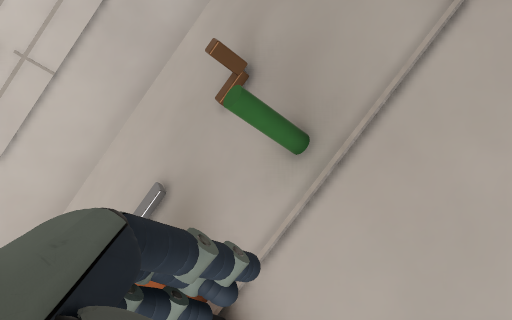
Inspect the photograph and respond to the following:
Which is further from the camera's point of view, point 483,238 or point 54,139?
point 54,139

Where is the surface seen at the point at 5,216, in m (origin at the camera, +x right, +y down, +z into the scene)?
(-0.592, 0.134, 1.077)

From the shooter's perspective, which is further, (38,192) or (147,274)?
(38,192)

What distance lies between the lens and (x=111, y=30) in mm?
995

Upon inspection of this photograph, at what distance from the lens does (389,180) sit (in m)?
0.24

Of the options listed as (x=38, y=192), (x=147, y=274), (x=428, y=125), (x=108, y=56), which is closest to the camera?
(x=147, y=274)

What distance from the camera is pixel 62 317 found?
7.7 centimetres

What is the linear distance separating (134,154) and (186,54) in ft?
0.42

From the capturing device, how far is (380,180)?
0.24 metres

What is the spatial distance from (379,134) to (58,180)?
99.7cm

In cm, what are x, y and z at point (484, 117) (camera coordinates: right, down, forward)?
(10.7, -2.0, 21.4)

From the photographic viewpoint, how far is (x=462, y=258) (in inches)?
7.57

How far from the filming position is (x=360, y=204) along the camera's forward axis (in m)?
0.24

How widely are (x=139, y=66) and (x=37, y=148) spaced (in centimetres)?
29.8

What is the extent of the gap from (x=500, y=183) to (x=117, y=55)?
37.70 inches

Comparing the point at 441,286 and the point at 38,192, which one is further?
the point at 38,192

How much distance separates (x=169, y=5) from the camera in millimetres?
1021

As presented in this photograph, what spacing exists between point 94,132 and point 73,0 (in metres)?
0.30

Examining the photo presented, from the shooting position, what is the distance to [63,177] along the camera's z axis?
3.585 feet

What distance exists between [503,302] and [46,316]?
0.543ft

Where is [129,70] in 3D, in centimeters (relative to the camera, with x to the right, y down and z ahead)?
(-29.1, -20.6, 104.7)

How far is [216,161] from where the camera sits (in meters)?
0.37

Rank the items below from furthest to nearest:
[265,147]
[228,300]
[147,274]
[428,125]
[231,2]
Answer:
1. [231,2]
2. [265,147]
3. [428,125]
4. [228,300]
5. [147,274]
